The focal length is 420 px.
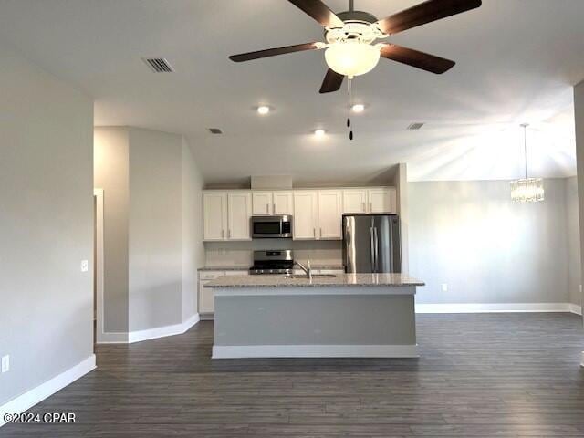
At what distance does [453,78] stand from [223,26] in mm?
2206

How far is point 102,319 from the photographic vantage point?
5.28 metres

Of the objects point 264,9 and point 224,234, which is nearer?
point 264,9

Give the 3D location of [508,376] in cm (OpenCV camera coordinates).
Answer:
(199, 145, 388)

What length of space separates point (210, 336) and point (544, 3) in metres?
4.91

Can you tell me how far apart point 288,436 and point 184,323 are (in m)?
3.44

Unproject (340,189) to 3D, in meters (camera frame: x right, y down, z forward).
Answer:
(0.81, -0.49, 7.03)

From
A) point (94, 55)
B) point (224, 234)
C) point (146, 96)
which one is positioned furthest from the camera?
point (224, 234)

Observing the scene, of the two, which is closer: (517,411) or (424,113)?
(517,411)

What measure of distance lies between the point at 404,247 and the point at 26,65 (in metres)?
5.50

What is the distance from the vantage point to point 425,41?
10.3 ft

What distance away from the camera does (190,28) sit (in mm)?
2914

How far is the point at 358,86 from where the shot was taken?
408cm

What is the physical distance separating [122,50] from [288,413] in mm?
3016

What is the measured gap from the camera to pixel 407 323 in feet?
15.2

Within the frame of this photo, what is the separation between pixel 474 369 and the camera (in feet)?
13.4

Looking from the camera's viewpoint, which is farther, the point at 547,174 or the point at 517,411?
the point at 547,174

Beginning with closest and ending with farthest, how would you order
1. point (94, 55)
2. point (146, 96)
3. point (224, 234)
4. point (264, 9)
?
point (264, 9), point (94, 55), point (146, 96), point (224, 234)

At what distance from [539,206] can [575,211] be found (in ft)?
1.70

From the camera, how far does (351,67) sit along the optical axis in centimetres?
222

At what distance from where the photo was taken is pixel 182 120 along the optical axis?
515 centimetres

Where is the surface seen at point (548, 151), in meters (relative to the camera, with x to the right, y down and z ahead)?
(3.87, -1.02, 6.35)

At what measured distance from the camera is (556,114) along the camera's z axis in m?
5.07
